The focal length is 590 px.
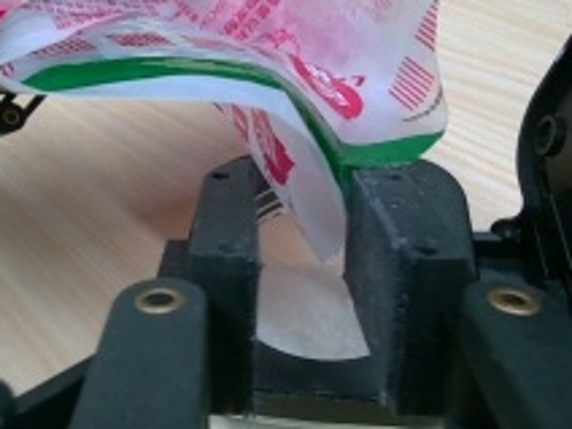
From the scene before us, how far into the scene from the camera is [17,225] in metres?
0.272

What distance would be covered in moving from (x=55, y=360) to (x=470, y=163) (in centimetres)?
20.1

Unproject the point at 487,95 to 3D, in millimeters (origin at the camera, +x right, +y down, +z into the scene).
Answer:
(106, -63, 312)

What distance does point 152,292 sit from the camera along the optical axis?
0.238 ft

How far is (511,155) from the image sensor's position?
0.928 feet

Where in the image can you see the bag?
[273, 79]

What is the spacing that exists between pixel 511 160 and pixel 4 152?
25.8cm

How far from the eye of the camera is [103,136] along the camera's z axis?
30.9cm

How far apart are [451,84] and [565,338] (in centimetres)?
27.2

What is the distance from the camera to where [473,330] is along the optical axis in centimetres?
7.1

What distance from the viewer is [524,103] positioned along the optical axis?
0.306 m

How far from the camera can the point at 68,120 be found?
1.048 ft

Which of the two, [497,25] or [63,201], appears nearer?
[63,201]

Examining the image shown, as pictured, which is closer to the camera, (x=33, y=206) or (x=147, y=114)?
(x=33, y=206)

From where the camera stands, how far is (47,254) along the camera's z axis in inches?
10.21

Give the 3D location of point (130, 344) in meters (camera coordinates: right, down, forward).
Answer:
(-0.017, 0.014, 0.064)

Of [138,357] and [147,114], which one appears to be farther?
[147,114]
